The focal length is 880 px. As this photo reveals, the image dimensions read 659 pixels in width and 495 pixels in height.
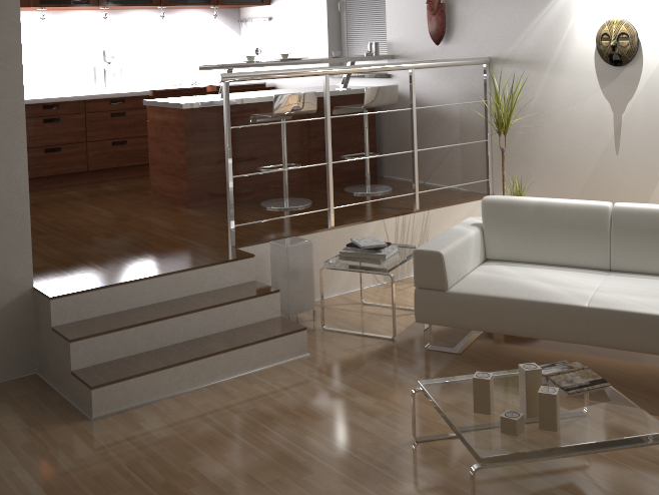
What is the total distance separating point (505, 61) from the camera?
20.9 feet

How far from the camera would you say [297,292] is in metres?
5.35

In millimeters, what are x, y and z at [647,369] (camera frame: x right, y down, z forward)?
(1572, 583, 4569)

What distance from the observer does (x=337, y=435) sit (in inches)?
157

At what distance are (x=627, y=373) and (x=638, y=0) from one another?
2365mm

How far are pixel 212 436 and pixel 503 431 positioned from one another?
131 centimetres

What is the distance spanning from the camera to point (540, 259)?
4986 millimetres

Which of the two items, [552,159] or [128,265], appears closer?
[128,265]

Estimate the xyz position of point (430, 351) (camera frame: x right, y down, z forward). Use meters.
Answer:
(0.54, 0.54, 4.91)

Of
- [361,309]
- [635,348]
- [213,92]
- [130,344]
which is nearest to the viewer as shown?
[635,348]

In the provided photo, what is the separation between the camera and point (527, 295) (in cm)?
449

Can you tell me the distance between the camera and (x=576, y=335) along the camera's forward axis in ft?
14.3

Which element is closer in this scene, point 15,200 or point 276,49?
point 15,200

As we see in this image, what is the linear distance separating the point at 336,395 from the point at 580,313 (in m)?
1.22

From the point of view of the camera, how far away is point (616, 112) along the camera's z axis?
225 inches

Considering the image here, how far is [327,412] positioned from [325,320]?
4.23 ft

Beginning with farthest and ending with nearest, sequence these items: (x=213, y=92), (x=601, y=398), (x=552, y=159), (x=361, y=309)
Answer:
(x=213, y=92) > (x=552, y=159) > (x=361, y=309) > (x=601, y=398)

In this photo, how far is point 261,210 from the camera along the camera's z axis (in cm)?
644

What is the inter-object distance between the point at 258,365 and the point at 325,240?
4.28 feet

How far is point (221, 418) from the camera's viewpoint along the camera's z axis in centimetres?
418

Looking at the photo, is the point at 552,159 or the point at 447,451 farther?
the point at 552,159

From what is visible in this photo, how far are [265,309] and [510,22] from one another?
2.86 m

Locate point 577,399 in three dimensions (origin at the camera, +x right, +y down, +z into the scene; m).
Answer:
(0.97, 0.58, 3.63)
